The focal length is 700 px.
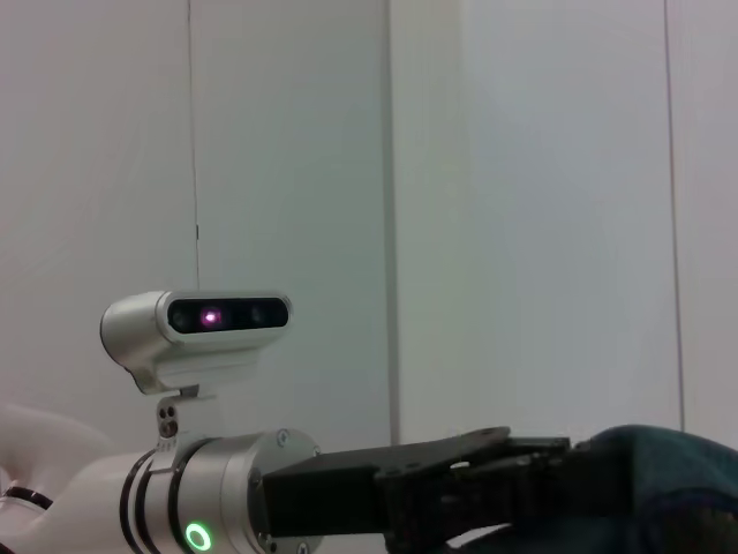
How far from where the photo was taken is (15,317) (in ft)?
4.059

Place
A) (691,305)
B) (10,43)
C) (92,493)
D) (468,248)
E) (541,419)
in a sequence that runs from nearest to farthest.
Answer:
(92,493)
(691,305)
(541,419)
(468,248)
(10,43)

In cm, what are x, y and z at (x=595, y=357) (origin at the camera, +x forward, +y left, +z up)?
(69.7, -21.7, -7.7)

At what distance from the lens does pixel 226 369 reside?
352 mm

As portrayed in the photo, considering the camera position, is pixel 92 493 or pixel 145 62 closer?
pixel 92 493

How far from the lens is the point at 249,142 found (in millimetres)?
1276

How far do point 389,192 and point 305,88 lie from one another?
244mm

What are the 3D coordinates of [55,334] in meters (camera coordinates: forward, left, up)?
(1.248, 0.568, -0.097)

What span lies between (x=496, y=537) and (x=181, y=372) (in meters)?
0.170

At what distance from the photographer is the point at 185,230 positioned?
4.164 feet

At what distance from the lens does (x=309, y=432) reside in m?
1.311

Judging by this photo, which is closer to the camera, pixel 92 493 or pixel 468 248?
pixel 92 493

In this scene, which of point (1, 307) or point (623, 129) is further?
point (1, 307)

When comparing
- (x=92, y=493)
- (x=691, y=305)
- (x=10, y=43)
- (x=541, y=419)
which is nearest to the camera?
(x=92, y=493)

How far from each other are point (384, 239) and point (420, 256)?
0.177 m

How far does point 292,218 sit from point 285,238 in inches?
1.52

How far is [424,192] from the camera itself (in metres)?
1.113

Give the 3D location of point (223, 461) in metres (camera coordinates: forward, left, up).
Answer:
(0.301, 0.066, -0.078)

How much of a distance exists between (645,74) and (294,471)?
1.593 ft

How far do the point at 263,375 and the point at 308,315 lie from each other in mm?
139

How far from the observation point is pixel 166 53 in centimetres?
124.6

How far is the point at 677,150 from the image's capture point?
1.884 feet

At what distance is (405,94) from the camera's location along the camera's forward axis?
46.43 inches
